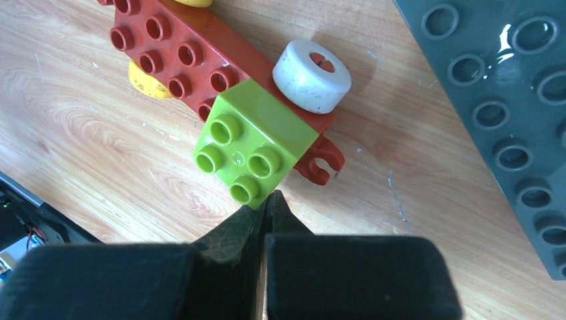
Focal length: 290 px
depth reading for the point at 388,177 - 13 cm
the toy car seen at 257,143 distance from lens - 9 cm
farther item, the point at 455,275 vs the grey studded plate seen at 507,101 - the point at 455,275
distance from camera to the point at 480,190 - 11 cm
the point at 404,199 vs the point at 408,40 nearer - the point at 408,40
